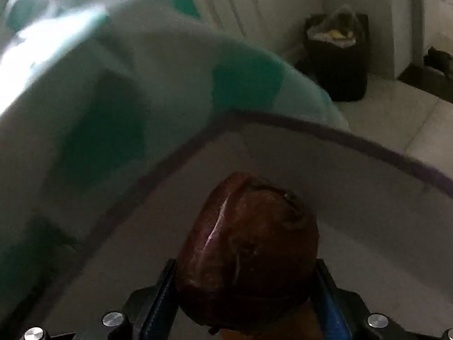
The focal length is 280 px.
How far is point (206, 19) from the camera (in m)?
0.737
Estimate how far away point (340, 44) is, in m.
0.774
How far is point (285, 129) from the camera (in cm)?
20.9
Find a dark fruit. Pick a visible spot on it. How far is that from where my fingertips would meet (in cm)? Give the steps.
Where the fingertips would meet: pixel (248, 271), depth ≈ 12.9 cm
Dark fruit: pixel (247, 256), depth ≈ 9.7 cm
Ahead = object depth - fingertip depth = 9.7 - 12.9 = -3.2 cm
Right of the fingertips ≈ -0.1 cm
Down from the fingertips ≈ -1.4 cm
Straight-line distance = sqrt(ahead^2 + right^2 + down^2) = sqrt((-3.2)^2 + (-0.1)^2 + (-1.4)^2) = 3.5 cm
